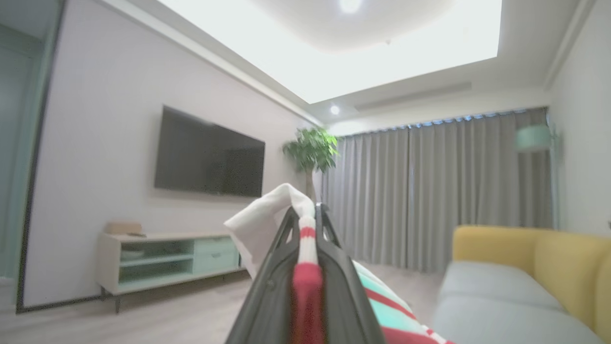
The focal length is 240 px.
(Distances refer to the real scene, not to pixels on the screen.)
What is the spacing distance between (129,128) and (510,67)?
12.185 ft

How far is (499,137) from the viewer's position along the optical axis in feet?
9.726

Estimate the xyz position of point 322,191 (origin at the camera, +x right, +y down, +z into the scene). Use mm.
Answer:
(298, 341, 4232)

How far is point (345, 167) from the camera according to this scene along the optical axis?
160.77 inches

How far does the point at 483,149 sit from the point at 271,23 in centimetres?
288.3

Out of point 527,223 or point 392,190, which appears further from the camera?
point 392,190

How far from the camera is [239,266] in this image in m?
2.261

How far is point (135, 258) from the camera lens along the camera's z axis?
1686 mm

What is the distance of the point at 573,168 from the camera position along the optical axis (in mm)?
2006

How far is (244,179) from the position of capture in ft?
8.977

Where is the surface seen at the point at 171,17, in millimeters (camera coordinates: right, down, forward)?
(-1169, -1351, 2190)

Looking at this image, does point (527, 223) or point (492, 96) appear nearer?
point (527, 223)

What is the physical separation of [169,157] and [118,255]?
35.34 inches

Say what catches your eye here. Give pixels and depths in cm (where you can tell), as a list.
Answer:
- low pale cabinet [163,262]
- leafy plant [312,149]: 337.4 cm

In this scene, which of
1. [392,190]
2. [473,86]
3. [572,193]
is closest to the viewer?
[572,193]

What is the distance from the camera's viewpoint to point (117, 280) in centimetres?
150.1

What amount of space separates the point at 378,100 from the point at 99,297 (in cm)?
370.7

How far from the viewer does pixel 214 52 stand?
262.4 cm
